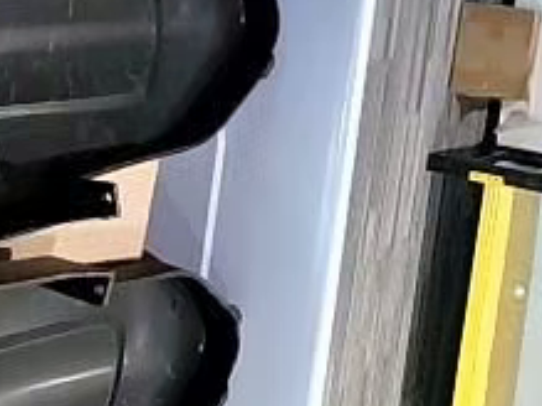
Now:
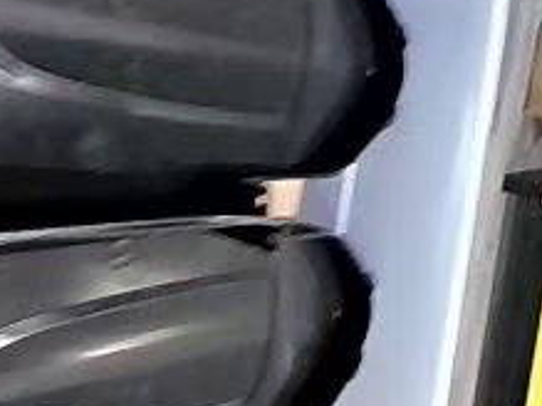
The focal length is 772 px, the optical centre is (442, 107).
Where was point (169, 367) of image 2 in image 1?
out of view
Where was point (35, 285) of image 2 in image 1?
out of view
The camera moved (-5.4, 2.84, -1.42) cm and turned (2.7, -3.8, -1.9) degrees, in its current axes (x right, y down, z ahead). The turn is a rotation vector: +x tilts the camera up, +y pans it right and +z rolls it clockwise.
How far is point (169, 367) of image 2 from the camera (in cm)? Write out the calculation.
Same point in image 1: out of view, so can't triangulate
Depth by eye ≈ 37.1 cm
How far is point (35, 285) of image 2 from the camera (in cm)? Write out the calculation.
Same point in image 1: out of view, so can't triangulate
Depth by eye ≈ 31.1 cm
